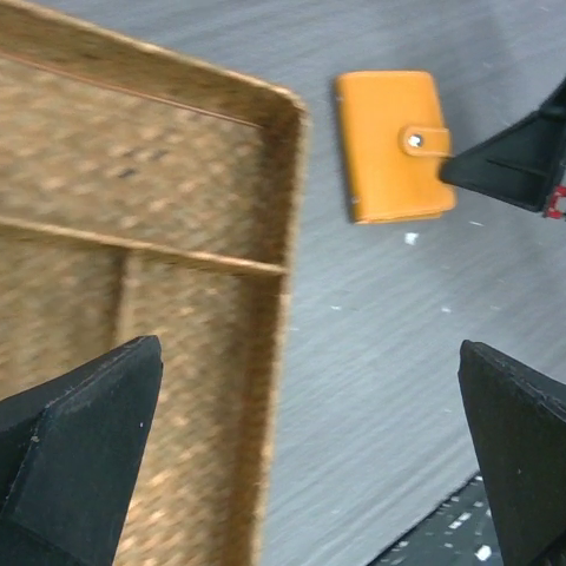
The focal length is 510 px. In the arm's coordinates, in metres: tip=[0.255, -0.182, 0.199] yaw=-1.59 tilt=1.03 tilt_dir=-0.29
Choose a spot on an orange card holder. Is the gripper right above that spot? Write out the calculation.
Orange card holder: at (395, 135)
Going straight down, the gripper lands at: (192, 341)
Gap right in the image ≈ 0.136 m
Gap up in the image ≈ 0.147 m
Image right, in the arm's axes = (cos(yaw), sin(yaw)) = (cos(-1.59), sin(-1.59)) = (-0.019, -1.000)
Image up, in the arm's axes = (-sin(yaw), cos(yaw)) = (1.000, -0.019)
Move = gap right * image right + gap up * image up = 0.136 * (-0.019, -1.000) + 0.147 * (1.000, -0.019) = (0.144, -0.139) m
Target = tip + move = (0.255, -0.182) + (0.144, -0.139) = (0.399, -0.321) m
Length of the move = sqrt(0.144^2 + (-0.139)^2) = 0.200 m
Lined up (within 0.02 m)? 0.200 >= 0.02, so no
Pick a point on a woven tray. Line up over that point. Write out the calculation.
Woven tray: at (90, 159)
Going straight down, the gripper lands at: (192, 341)
Gap right in the image ≈ -0.063 m
Gap up in the image ≈ 0.107 m
Image right, in the arm's axes = (cos(yaw), sin(yaw)) = (cos(-1.59), sin(-1.59)) = (-0.019, -1.000)
Image up, in the arm's axes = (-sin(yaw), cos(yaw)) = (1.000, -0.019)
Move = gap right * image right + gap up * image up = -0.063 * (-0.019, -1.000) + 0.107 * (1.000, -0.019) = (0.108, 0.061) m
Target = tip + move = (0.255, -0.182) + (0.108, 0.061) = (0.363, -0.121) m
Length of the move = sqrt(0.108^2 + 0.061^2) = 0.124 m
Lined up already (within 0.02 m)? 0.124 >= 0.02, so no
